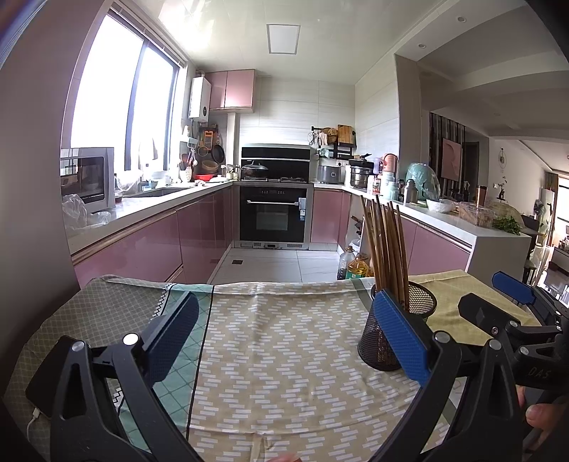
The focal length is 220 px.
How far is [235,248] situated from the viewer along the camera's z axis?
2559 mm

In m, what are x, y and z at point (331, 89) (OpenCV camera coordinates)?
(0.645, -1.993, 2.590)

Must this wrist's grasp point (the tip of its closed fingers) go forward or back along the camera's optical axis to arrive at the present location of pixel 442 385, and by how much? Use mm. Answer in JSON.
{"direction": "back", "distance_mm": 91}

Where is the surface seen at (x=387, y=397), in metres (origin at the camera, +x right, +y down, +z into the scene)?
(0.119, 0.197, 0.179)

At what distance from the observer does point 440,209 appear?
0.98 metres

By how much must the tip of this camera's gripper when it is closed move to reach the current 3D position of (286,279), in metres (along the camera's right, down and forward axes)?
(0.008, 0.408, 1.792)

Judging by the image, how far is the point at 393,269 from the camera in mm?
268

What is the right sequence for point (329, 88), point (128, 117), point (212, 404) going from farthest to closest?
point (329, 88) > point (128, 117) > point (212, 404)

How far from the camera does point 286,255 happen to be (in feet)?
8.05

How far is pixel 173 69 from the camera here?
1.71 m

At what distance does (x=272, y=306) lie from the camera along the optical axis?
0.36 meters

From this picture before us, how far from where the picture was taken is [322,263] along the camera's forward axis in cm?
228.6

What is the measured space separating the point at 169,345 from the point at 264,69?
3054 mm

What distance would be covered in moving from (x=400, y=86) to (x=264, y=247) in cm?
231.7

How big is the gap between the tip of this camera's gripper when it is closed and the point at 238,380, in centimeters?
17.4

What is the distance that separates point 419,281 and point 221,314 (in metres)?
0.43

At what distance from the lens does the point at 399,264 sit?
26.8cm

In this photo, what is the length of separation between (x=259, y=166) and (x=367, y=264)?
163.7cm

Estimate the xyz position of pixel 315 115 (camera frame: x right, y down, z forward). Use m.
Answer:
(0.406, -1.576, 2.697)

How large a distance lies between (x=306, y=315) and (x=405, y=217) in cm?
103.8

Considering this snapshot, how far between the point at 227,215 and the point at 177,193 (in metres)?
1.19

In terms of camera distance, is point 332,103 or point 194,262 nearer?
point 194,262

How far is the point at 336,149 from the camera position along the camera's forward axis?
2.80m

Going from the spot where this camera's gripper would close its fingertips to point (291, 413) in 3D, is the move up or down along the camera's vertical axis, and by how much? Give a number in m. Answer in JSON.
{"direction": "down", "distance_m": 0.159}

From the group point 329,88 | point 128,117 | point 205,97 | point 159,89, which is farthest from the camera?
point 329,88

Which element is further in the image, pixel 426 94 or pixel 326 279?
pixel 426 94
